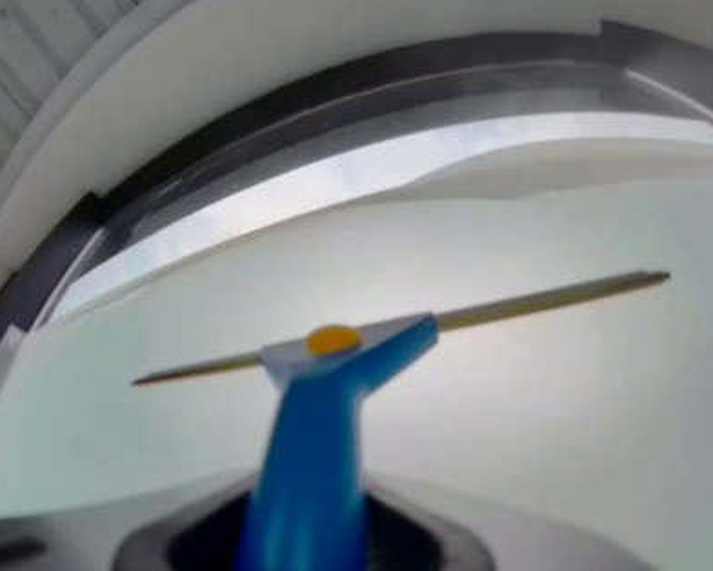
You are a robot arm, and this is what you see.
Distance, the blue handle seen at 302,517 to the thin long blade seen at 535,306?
~15.1 centimetres
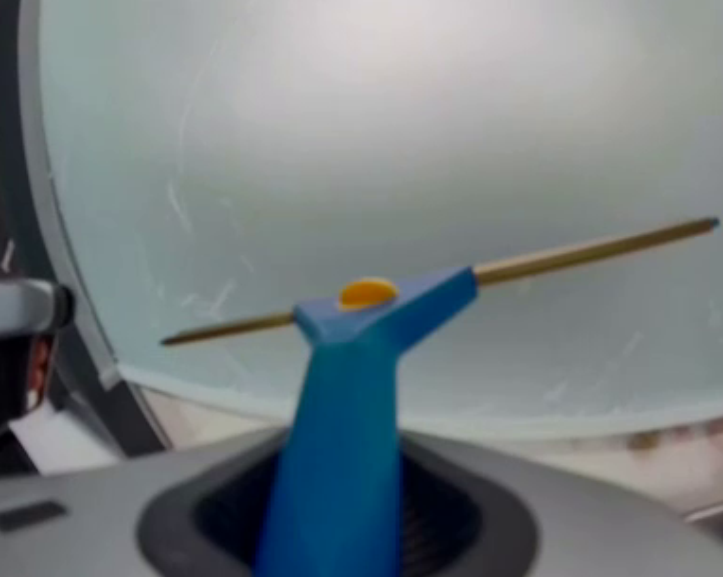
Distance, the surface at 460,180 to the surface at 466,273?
~15.6 centimetres
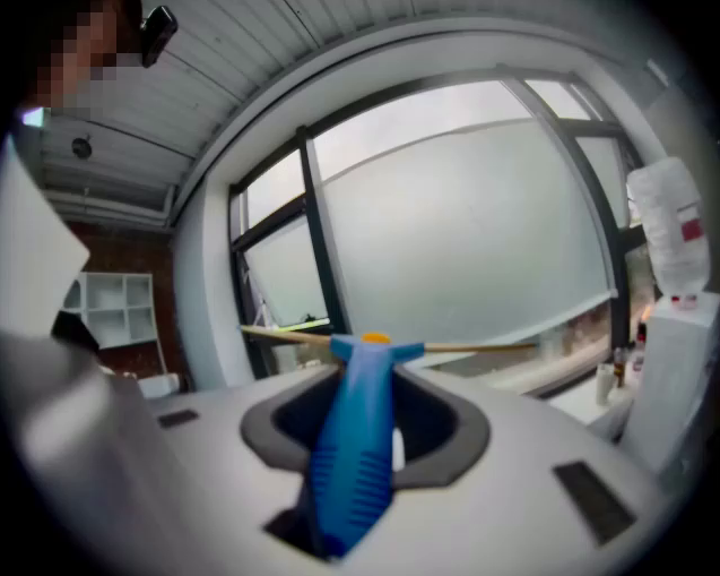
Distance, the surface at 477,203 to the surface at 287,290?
~139.3 centimetres
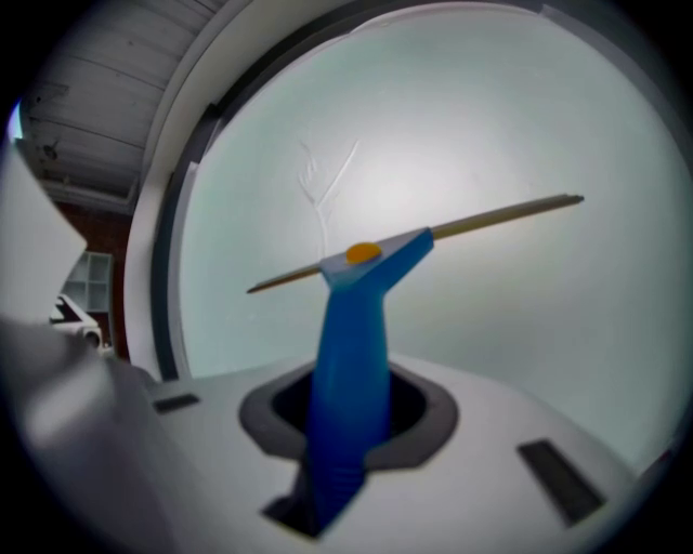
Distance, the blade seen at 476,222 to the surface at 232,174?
~47.3 centimetres
